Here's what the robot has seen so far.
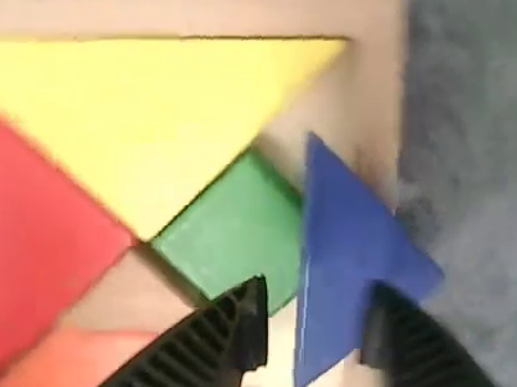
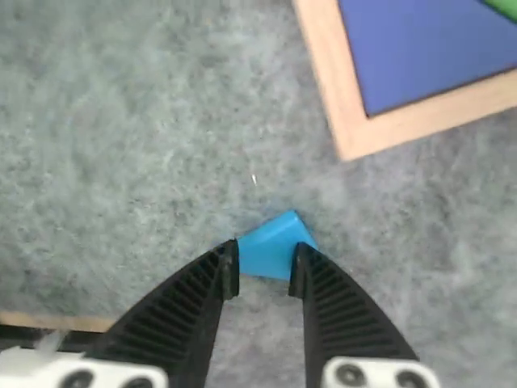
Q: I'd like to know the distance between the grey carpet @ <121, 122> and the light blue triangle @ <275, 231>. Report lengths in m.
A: 0.058
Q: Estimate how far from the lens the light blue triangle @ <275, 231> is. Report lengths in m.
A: 0.120
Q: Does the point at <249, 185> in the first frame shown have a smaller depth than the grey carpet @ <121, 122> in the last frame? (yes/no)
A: no
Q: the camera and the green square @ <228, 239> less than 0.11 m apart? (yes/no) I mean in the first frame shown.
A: no
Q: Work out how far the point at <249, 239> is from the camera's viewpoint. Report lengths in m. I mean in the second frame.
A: 0.122
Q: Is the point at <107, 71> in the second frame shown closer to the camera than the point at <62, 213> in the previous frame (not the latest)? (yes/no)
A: yes
